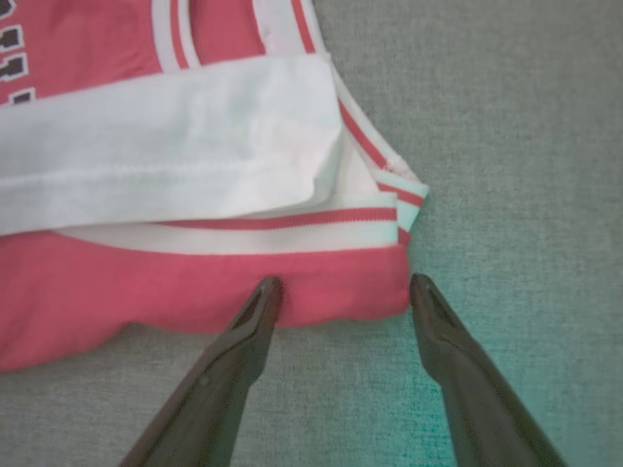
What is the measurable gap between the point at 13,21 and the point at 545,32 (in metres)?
0.22

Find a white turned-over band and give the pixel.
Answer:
(132, 148)

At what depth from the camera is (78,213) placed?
0.336 feet

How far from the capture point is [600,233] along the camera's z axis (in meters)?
0.10

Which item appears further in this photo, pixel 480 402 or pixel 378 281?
pixel 378 281

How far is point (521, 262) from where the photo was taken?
104 millimetres

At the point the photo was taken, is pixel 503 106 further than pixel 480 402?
Yes

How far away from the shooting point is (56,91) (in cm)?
13.7

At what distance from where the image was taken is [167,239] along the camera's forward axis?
10.8 cm

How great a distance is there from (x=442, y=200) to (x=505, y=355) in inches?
2.27

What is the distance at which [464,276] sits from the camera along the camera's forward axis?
10.6 centimetres

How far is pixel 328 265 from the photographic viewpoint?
96 mm

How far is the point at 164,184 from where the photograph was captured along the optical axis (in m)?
0.10

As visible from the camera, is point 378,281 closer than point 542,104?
Yes

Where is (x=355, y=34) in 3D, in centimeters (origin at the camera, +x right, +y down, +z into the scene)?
(1.8, -7.8, 12.9)

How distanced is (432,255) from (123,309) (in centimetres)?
10.2

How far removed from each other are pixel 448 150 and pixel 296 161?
0.06 metres

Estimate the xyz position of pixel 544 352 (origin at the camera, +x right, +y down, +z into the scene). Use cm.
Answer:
(7.9, 4.0, 9.9)
